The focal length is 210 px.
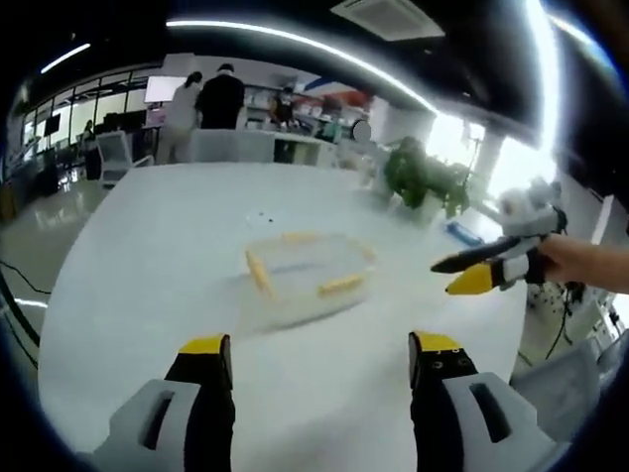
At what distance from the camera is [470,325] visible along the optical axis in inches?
11.68

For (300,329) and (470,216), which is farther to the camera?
(470,216)

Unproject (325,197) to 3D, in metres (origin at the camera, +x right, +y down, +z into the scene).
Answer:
(0.039, -0.131, 0.716)

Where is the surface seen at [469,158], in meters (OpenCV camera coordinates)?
(1.745, -0.891, 1.786)

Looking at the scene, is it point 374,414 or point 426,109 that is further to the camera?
point 426,109

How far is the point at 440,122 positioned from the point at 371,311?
5.742 metres

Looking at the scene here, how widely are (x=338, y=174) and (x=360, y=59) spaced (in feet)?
12.291

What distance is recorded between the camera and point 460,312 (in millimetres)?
328

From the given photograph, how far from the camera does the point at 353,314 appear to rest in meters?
0.293

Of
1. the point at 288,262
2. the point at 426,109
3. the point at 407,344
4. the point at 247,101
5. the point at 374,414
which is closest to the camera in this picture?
the point at 374,414

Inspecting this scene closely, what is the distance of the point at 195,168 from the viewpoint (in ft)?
2.516

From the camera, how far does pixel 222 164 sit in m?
0.872

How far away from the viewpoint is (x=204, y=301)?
252mm

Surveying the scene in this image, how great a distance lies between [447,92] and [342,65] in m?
2.482

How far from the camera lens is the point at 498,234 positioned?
1.004m

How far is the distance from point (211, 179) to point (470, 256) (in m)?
0.753

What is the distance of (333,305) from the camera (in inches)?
11.89

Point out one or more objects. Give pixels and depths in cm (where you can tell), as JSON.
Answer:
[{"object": "white bench", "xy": [146, 247], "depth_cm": 30.4}, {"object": "clear food container", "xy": [303, 282]}]
